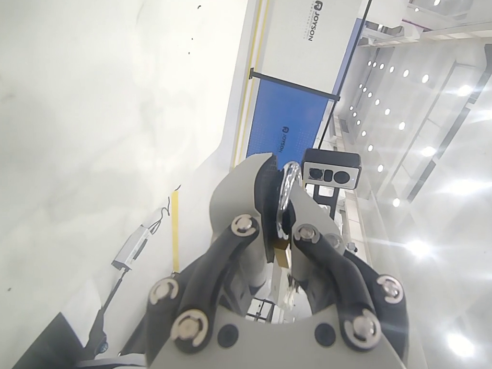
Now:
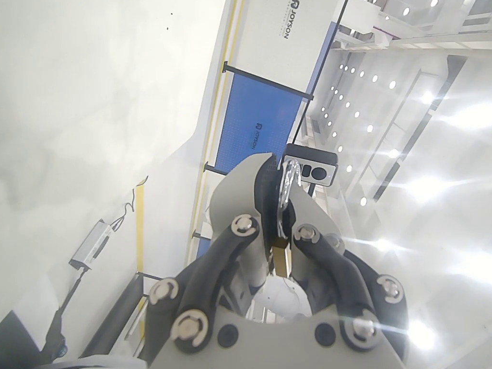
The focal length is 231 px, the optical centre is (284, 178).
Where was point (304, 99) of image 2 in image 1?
[330, 100]
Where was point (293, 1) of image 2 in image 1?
[316, 3]
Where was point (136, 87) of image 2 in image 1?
[161, 111]
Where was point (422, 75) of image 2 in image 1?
[457, 67]
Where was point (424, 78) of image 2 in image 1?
[460, 70]
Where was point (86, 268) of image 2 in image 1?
[127, 269]
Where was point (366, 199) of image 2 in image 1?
[399, 200]
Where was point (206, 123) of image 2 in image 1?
[235, 128]
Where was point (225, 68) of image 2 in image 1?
[251, 74]
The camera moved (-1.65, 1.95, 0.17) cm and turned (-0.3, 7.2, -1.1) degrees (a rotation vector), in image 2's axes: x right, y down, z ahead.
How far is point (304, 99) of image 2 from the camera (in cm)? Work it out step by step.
Match in image 1: (330, 100)
Lens distortion: small
With the camera's turn undone = (330, 100) rotated by (0.3, -7.2, 1.1) degrees = (302, 101)
Disparity in x = 302 - 304 = -2 px, too small to triangulate
Depth by eye ≈ 295.1 cm
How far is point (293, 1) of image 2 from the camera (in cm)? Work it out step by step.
Match in image 1: (316, 3)
Lens distortion: too large to triangulate
Depth by eye ≈ 237.4 cm
